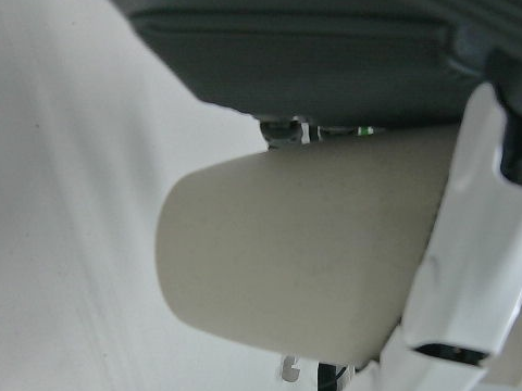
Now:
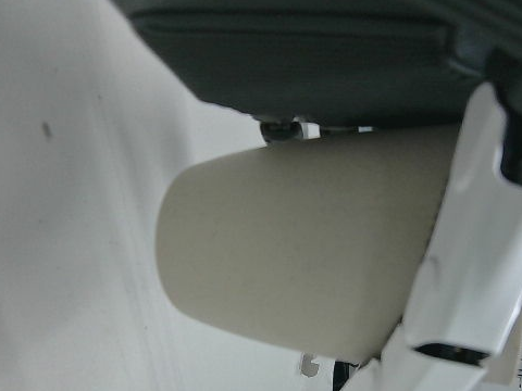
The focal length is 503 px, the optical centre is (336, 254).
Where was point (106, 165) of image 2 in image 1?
[65, 253]
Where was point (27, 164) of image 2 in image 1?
out of view
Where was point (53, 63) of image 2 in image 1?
[5, 168]
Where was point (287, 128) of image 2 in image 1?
on the gripper
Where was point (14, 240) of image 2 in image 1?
out of view
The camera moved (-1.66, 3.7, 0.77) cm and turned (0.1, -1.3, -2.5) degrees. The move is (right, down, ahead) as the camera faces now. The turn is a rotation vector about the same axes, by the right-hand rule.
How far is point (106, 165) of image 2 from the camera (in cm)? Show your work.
Match in image 1: (65, 253)
Lens distortion: small
Corrected for the turn = (65, 253) rotated by (-0.1, 1.3, 2.5) degrees = (80, 242)
Parallax in y = 242 - 165 = 77 px
Pixels from centre = 242 - 254 = -12 px
Depth = (focal length * move down - pixels from centre * move ahead) / parallax = (503 * 3.7 - (-12) * 0.77) / 77 = (1861.1 - (-9.24)) / 77 = 1870.34 / 77 = 24.3 cm
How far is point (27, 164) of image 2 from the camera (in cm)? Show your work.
Match in image 1: out of view, so can't triangulate
Estimated depth ≈ 20.0 cm
